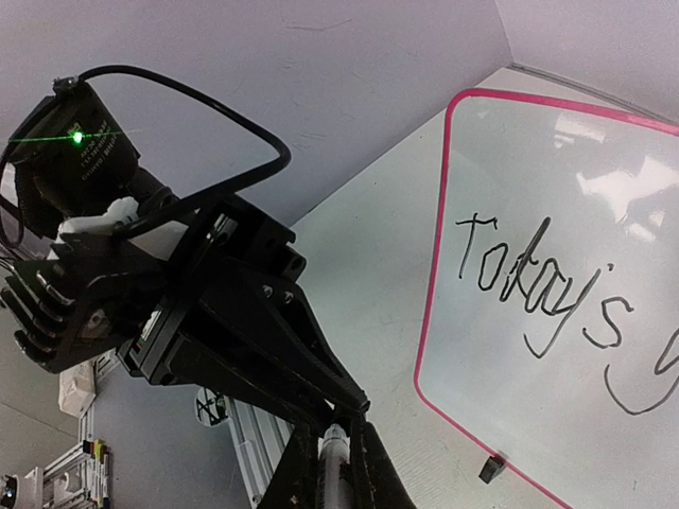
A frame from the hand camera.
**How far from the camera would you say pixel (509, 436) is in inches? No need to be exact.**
Approximately 10 in.

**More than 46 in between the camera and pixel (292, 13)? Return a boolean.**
False

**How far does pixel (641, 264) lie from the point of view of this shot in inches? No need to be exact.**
Approximately 6 in.

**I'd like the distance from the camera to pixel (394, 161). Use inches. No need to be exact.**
Approximately 26 in.

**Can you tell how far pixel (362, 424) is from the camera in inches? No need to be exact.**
Approximately 3 in.

